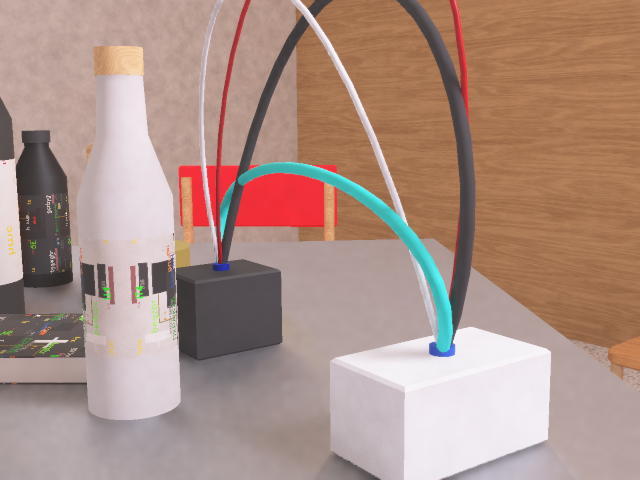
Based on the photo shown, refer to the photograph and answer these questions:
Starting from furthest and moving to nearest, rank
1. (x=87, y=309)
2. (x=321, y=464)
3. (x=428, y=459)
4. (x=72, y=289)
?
1. (x=72, y=289)
2. (x=87, y=309)
3. (x=321, y=464)
4. (x=428, y=459)

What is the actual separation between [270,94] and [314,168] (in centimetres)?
11.7

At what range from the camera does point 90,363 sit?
51.3cm

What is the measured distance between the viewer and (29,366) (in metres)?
0.576

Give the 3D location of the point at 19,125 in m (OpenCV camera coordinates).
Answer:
(-1.363, -0.519, 3.664)

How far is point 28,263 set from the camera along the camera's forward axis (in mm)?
888

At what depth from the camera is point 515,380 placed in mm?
446

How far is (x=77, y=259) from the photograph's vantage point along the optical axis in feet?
3.471

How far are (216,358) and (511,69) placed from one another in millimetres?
3195

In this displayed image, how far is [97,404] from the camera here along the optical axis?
0.514 m

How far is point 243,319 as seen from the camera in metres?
0.644

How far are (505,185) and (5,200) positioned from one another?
316.2 cm

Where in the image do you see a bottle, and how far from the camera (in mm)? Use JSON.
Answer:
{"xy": [43, 214], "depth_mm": 881}

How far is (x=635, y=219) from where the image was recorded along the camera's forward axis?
3.212 meters

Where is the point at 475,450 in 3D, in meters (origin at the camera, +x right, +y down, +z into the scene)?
(0.083, 0.113, 0.434)

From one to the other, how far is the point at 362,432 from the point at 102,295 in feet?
0.603

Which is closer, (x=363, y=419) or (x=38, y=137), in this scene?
(x=363, y=419)

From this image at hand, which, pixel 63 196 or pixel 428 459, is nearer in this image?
pixel 428 459
